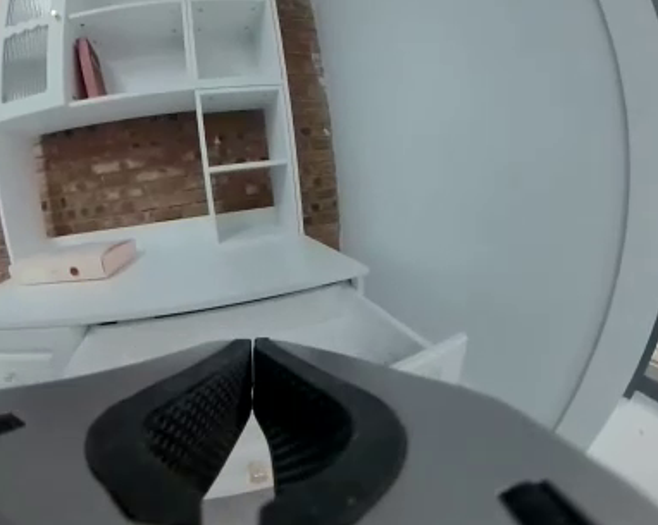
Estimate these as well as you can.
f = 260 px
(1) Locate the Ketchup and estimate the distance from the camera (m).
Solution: I can't find the Ketchup in this picture.
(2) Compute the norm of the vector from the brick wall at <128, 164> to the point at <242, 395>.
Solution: approx 1.093 metres
